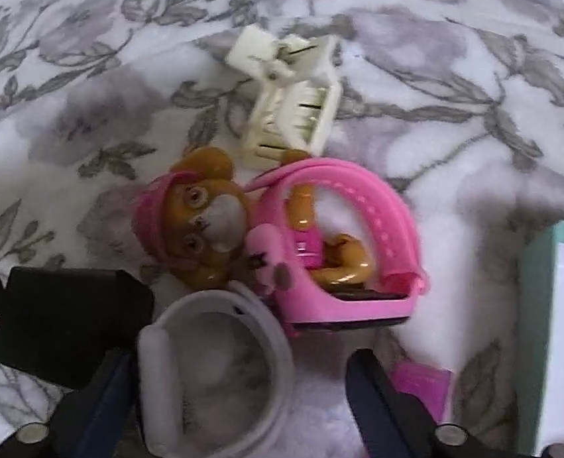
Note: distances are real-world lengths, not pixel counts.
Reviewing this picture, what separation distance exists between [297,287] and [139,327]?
2.29 inches

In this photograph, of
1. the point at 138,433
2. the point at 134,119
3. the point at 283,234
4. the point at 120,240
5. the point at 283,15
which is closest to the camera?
the point at 283,234

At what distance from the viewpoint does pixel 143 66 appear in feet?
0.602

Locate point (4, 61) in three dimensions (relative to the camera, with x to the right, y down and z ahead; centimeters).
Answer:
(-19.5, -12.4, 22.5)

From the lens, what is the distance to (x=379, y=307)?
116 millimetres

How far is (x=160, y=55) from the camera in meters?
0.185

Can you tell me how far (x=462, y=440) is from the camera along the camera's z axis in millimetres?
71

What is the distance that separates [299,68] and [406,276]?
0.260ft

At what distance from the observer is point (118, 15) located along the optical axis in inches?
9.00

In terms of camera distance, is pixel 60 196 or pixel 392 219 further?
pixel 60 196

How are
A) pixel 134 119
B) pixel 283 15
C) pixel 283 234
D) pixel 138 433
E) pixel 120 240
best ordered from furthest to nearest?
pixel 283 15 > pixel 134 119 > pixel 120 240 > pixel 138 433 > pixel 283 234

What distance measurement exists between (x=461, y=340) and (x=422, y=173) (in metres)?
0.068

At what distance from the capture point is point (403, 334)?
0.136 m

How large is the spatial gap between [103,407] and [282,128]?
0.104 meters

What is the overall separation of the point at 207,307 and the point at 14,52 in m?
0.249

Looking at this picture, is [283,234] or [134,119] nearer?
[283,234]

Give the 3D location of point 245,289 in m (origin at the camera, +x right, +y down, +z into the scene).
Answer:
(-0.011, 0.018, 0.121)

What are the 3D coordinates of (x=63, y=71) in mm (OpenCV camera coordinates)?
(-130, -98, 209)

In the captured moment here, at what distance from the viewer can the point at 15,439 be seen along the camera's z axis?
62mm

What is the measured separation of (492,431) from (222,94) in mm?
184

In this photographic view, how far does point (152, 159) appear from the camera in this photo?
174 millimetres

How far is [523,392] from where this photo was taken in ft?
0.364
